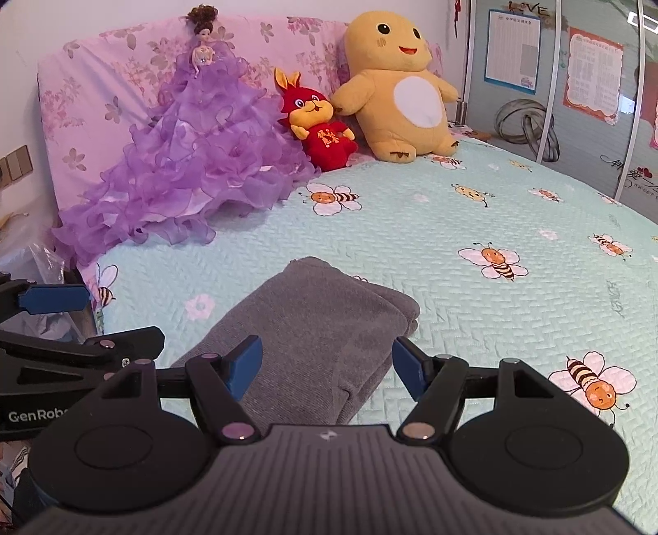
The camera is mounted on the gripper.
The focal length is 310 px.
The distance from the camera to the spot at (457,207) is 0.709 metres.
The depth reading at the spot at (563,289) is 0.468 metres.
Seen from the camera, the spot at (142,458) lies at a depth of 0.044 metres.
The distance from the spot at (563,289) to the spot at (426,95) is 0.826 metres.
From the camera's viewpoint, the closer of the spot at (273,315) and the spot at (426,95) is the spot at (273,315).
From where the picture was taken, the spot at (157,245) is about 0.514 metres away.
